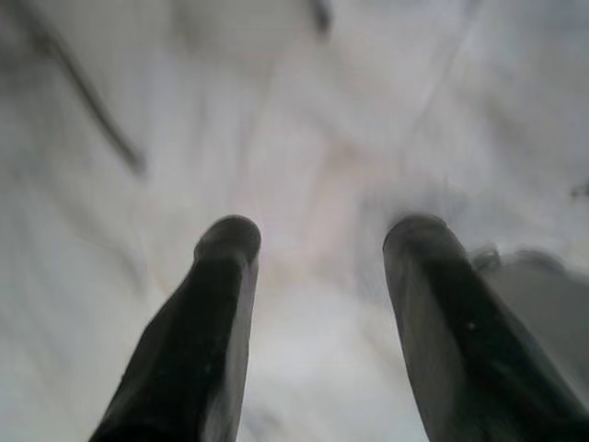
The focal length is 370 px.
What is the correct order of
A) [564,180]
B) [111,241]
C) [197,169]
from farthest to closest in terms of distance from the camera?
[111,241] > [197,169] > [564,180]

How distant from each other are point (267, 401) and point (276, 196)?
409mm

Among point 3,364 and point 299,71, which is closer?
point 299,71

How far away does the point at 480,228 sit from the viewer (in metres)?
0.600

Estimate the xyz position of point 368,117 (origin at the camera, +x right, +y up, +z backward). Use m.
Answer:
(0.121, 0.176, -0.606)

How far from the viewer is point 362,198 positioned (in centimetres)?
63.0

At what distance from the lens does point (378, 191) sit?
623 millimetres

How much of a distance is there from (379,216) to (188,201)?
0.360 meters

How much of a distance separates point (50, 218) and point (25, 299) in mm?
197

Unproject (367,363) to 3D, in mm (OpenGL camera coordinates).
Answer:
(133, -257, -675)

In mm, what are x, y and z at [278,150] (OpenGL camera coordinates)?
(-30, 127, -637)

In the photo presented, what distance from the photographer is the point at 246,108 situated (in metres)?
0.641

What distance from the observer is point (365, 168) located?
0.619 m

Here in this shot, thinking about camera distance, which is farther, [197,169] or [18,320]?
[18,320]

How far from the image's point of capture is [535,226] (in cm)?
58.2

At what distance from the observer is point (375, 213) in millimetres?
634

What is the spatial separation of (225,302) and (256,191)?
0.591 meters

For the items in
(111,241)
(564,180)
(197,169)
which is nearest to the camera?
(564,180)

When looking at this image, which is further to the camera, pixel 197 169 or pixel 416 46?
pixel 197 169

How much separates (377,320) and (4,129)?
37.73 inches

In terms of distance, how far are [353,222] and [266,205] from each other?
0.517 feet

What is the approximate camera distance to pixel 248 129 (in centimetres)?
64.3

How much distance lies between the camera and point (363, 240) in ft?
2.117
